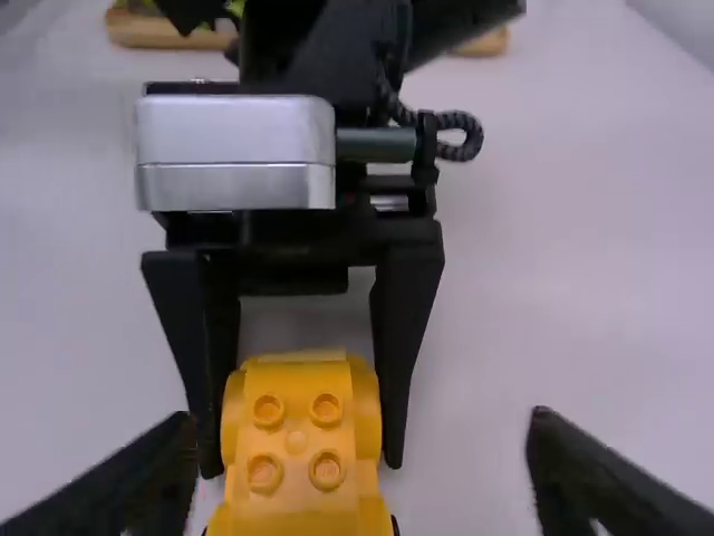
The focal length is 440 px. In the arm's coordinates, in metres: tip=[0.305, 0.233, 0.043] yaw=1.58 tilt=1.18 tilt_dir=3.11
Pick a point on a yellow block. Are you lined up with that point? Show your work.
Yellow block: at (301, 424)
Where the gripper would land if lowered straight down: (353, 474)
Error right in the picture ≈ -0.015 m
Error up in the picture ≈ 0.013 m
Picture right, in the arm's axes = (cos(yaw), sin(yaw)) = (cos(1.58), sin(1.58)) = (-0.009, 1.000)
Picture up, in the arm's axes = (-sin(yaw), cos(yaw)) = (-1.000, -0.009)
Move = error right × picture right + error up × picture up = -0.015 × (-0.009, 1.000) + 0.013 × (-1.000, -0.009) = (-0.013, -0.015) m
Goal = tip + move = (0.305, 0.233) + (-0.013, -0.015) = (0.292, 0.218) m
Distance to move = √((-0.013)² + (-0.015)²) = 0.01985 m
Lined up (within 0.02 m)? 0.01985 < 0.02, so yes
